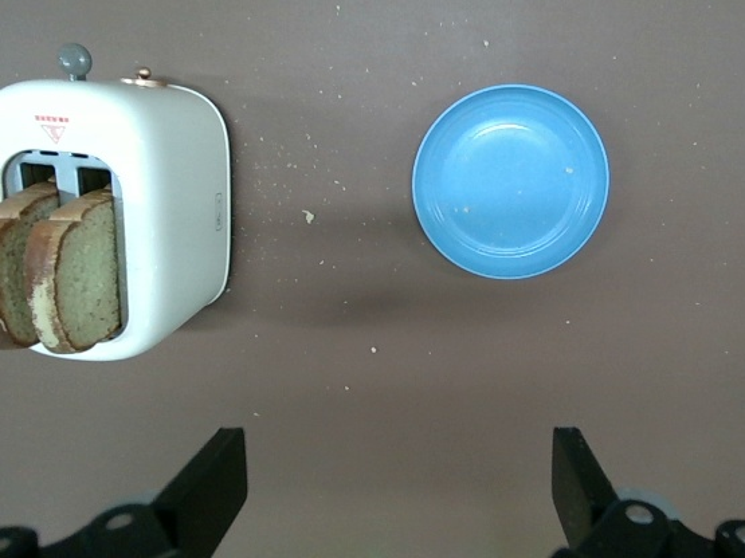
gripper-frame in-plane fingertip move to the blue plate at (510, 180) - right: 8.9 cm, up: 9.3 cm
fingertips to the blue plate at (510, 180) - 40.8 cm
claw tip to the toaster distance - 32.5 cm
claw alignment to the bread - left: 23.3 cm, up: 3.1 cm
